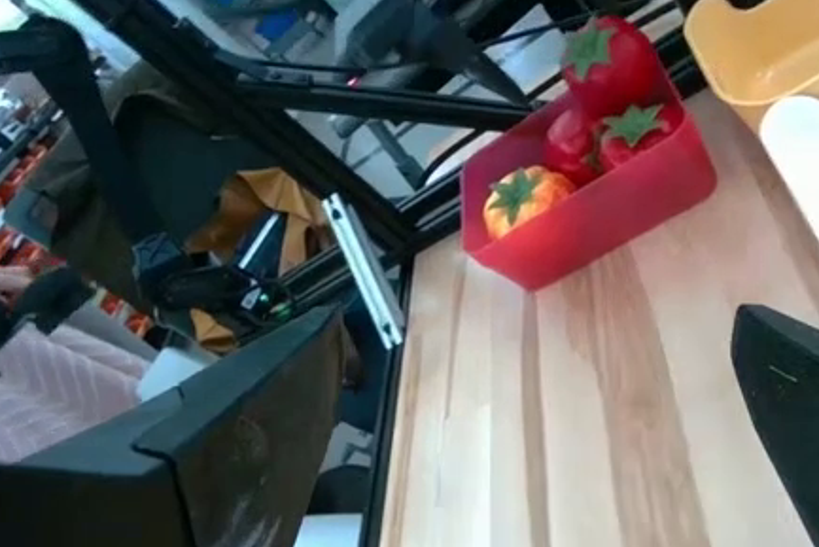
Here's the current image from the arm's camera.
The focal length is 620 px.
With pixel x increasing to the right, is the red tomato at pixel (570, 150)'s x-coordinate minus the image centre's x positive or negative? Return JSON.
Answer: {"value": "positive"}
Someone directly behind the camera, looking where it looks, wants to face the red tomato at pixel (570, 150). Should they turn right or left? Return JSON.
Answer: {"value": "right"}
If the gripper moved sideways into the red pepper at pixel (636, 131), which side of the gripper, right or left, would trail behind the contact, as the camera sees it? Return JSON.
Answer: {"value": "left"}
